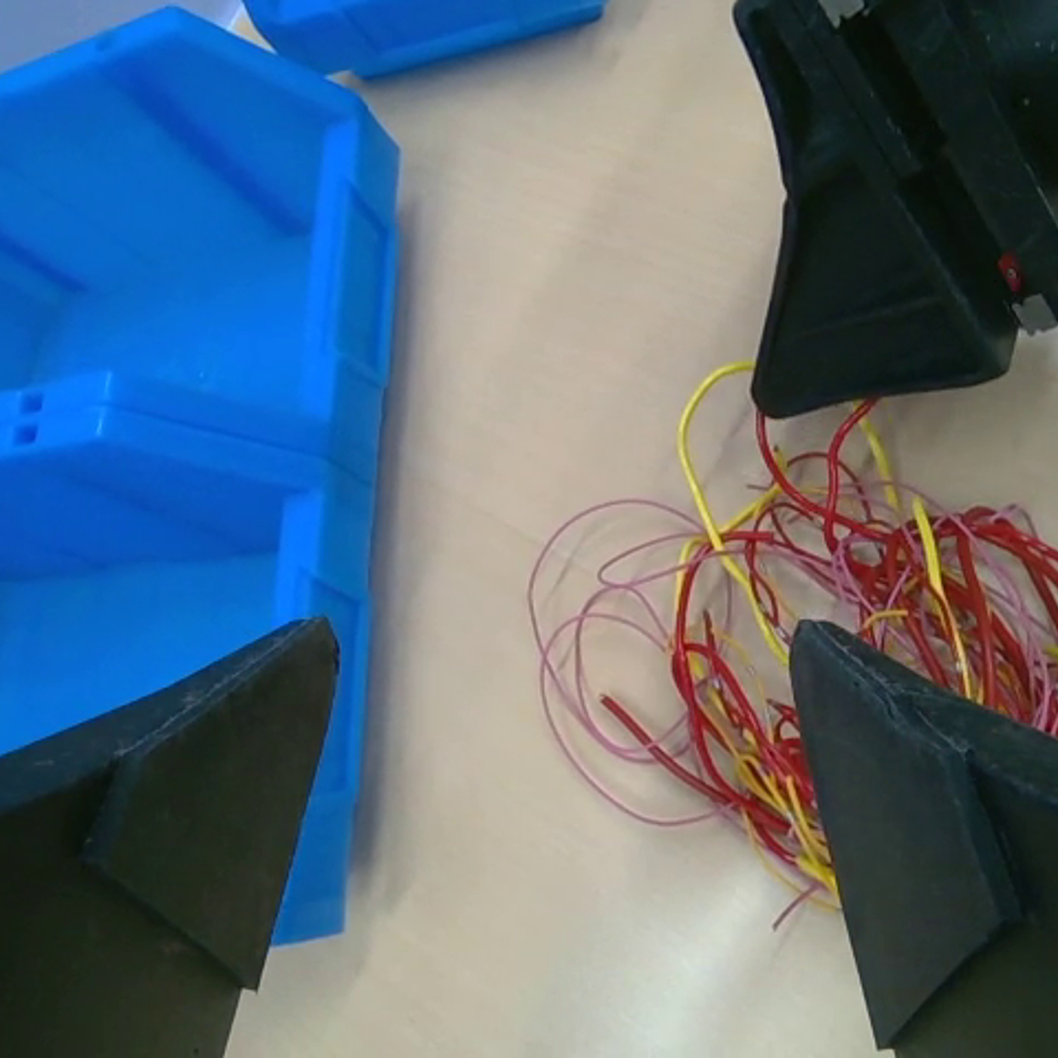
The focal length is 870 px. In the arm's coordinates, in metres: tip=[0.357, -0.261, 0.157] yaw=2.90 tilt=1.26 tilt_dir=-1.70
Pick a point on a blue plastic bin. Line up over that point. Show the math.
Blue plastic bin: at (375, 38)
Where the gripper would land: (731, 731)
Error right in the picture ≈ -0.127 m
Error up in the picture ≈ 0.296 m
Picture right, in the arm's axes = (cos(yaw), sin(yaw)) = (cos(2.90), sin(2.90)) = (-0.971, 0.239)
Picture up, in the arm's axes = (-sin(yaw), cos(yaw)) = (-0.239, -0.971)
Move = error right × picture right + error up × picture up = -0.127 × (-0.971, 0.239) + 0.296 × (-0.239, -0.971) = (0.053, -0.318) m
Goal = tip + move = (0.357, -0.261) + (0.053, -0.318) = (0.410, -0.579) m
Distance to move = √(0.053² + (-0.318)²) = 0.322 m
Lined up before the move (within 0.02 m)? 0.322 ≥ 0.02, so no
